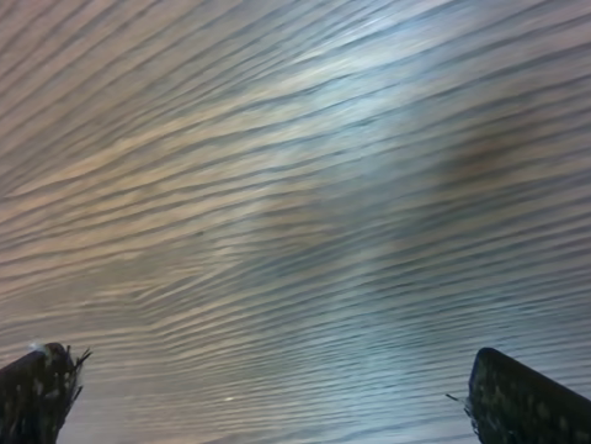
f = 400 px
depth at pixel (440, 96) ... 14.5 centimeters.
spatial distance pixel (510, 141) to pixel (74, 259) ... 21.4 centimeters.
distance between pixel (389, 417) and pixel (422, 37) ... 16.1 centimeters.
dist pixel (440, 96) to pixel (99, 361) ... 22.6 centimeters.
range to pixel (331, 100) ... 15.5 centimeters.
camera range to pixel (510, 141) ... 14.3 centimeters.
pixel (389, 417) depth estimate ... 18.6 centimeters.
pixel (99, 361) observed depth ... 22.9 centimeters.
